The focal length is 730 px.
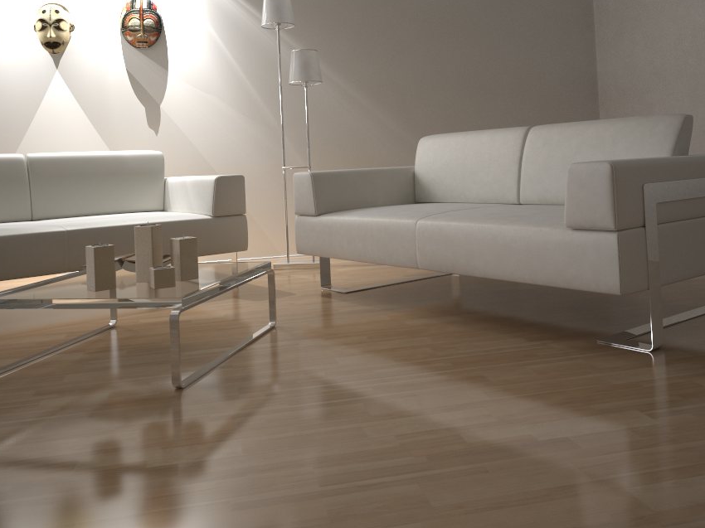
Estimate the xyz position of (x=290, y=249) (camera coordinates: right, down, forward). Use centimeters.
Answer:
(-42, -11, 499)

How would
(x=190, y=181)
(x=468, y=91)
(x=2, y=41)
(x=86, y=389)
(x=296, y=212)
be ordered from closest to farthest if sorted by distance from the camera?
(x=86, y=389)
(x=296, y=212)
(x=190, y=181)
(x=2, y=41)
(x=468, y=91)

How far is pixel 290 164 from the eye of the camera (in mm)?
4913

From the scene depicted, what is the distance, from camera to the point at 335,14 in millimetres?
4840

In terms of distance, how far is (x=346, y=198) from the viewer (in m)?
3.45

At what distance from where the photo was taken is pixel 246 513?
137 cm

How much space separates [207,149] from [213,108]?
0.91ft

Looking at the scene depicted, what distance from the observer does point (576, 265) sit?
222 centimetres

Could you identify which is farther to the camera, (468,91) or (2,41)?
(468,91)

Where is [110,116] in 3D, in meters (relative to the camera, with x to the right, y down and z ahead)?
(-1.56, -0.95, 4.65)

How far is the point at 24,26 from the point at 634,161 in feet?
12.9

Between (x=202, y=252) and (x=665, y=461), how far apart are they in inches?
101

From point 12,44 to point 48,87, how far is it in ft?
1.13

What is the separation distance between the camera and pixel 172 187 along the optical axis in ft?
13.3

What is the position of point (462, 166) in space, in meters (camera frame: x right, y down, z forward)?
(0.52, -0.46, 3.42)

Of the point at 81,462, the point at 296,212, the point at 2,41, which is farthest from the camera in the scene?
the point at 2,41

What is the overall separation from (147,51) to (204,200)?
153 centimetres

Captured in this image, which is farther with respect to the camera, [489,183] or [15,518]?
[489,183]

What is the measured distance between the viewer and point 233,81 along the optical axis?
188 inches

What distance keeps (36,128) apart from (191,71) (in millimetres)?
1020

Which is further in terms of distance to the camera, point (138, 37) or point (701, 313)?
point (138, 37)

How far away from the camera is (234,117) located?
15.7 feet

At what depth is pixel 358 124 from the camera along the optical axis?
4.97 m
